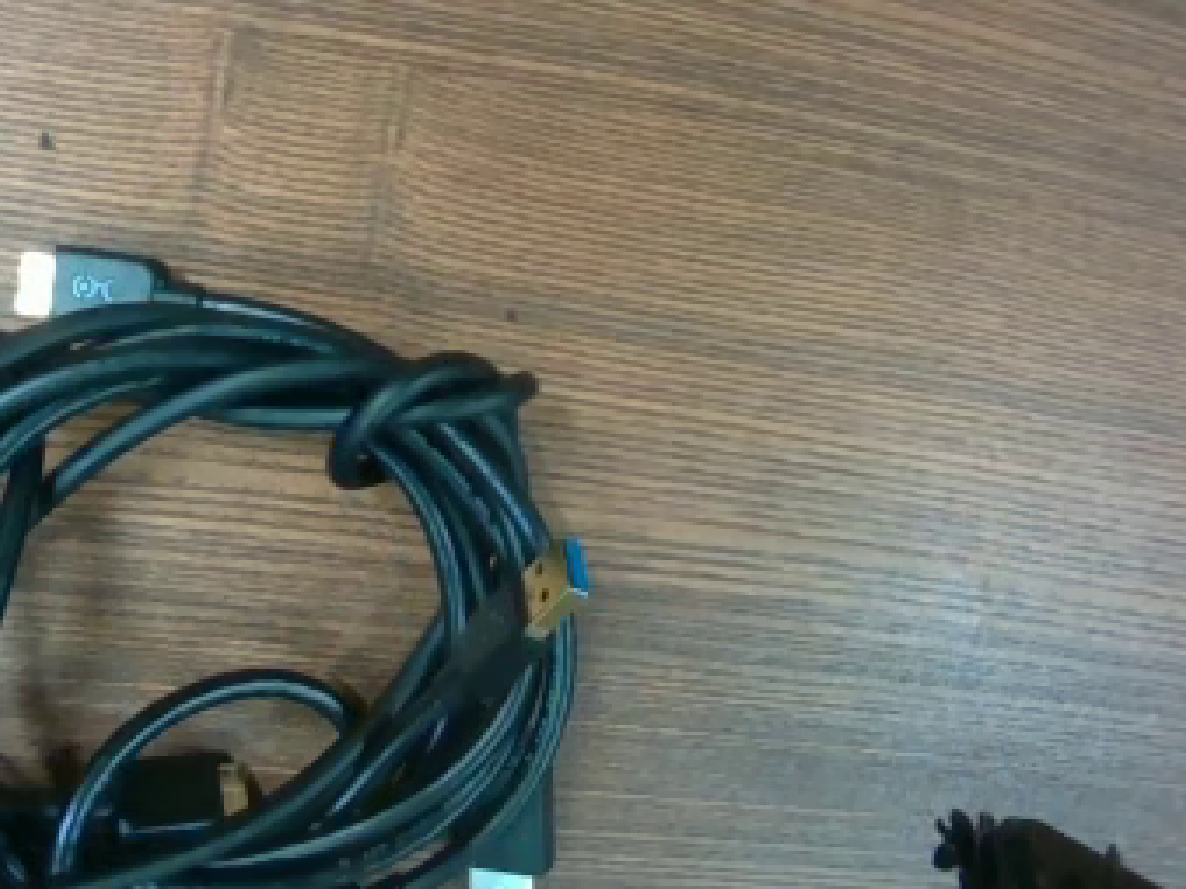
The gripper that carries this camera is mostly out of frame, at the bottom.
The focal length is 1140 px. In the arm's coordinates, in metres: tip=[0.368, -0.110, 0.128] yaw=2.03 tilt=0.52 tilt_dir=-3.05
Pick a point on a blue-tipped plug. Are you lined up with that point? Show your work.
Blue-tipped plug: pixel (547, 575)
Spot straight below the gripper: (303, 646)
Gap right in the image ≈ 0.042 m
Gap up in the image ≈ 0.017 m
Image right, in the arm's axes = (cos(yaw), sin(yaw)) = (cos(2.03), sin(2.03)) = (-0.443, 0.896)
Image up, in the arm's axes = (-sin(yaw), cos(yaw)) = (-0.896, -0.443)
Move = gap right × image right + gap up × image up = 0.042 × (-0.443, 0.896) + 0.017 × (-0.896, -0.443) = (-0.034, 0.030) m
Target = tip + move = (0.368, -0.110) + (-0.034, 0.030) = (0.334, -0.080) m
Distance to move = √((-0.034)² + 0.030²) = 0.045 m
Lined up (within 0.02 m)? 0.045 ≥ 0.02, so no
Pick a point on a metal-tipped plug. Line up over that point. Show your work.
Metal-tipped plug: pixel (50, 278)
Spot straight below the gripper: (303, 646)
Gap right in the image ≈ -0.051 m
Gap up in the image ≈ 0.073 m
Image right, in the arm's axes = (cos(yaw), sin(yaw)) = (cos(2.03), sin(2.03)) = (-0.443, 0.896)
Image up, in the arm's axes = (-sin(yaw), cos(yaw)) = (-0.896, -0.443)
Move = gap right × image right + gap up × image up = -0.051 × (-0.443, 0.896) + 0.073 × (-0.896, -0.443) = (-0.043, -0.078) m
Target = tip + move = (0.368, -0.110) + (-0.043, -0.078) = (0.325, -0.188) m
Distance to move = √((-0.043)² + (-0.078)²) = 0.089 m
Lined up before the move (within 0.02 m)? 0.089 ≥ 0.02, so no
